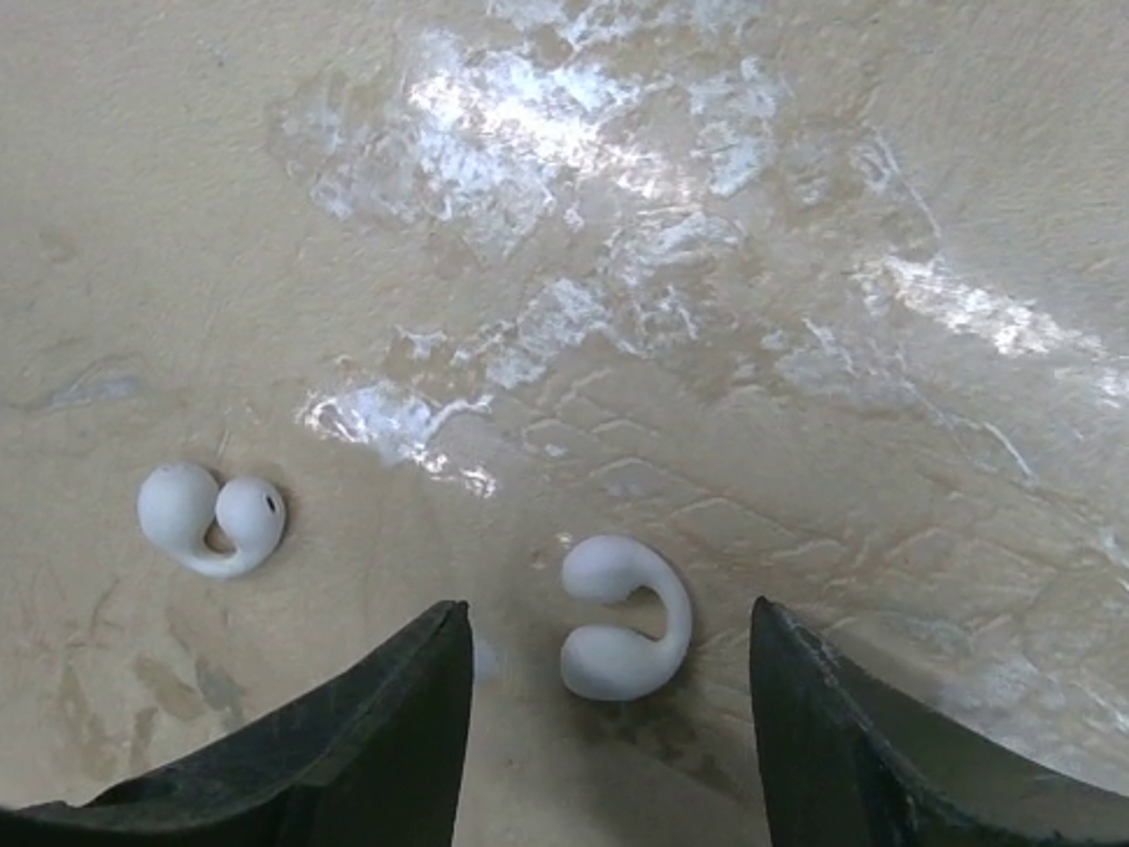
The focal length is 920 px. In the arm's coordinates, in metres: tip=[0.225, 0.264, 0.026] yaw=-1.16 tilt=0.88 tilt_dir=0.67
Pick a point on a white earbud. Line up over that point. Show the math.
White earbud: at (611, 662)
Going straight down, the gripper lands at: (632, 610)
Offset right in the image ≈ -0.003 m
Offset up in the image ≈ -0.010 m
Image right, in the arm's axes = (cos(yaw), sin(yaw)) = (cos(-1.16), sin(-1.16)) = (0.399, -0.917)
Image up, in the arm's axes = (-sin(yaw), cos(yaw)) = (0.917, 0.399)
Move = offset right × image right + offset up × image up = -0.003 × (0.399, -0.917) + (-0.010) × (0.917, 0.399) = (-0.010, -0.001) m
New position = tip + move = (0.225, 0.264) + (-0.010, -0.001) = (0.215, 0.263) m
Length of the move = √((-0.010)² + (-0.001)²) = 0.010 m
Lined up to begin with (within 0.02 m)? 0.010 < 0.02, so yes
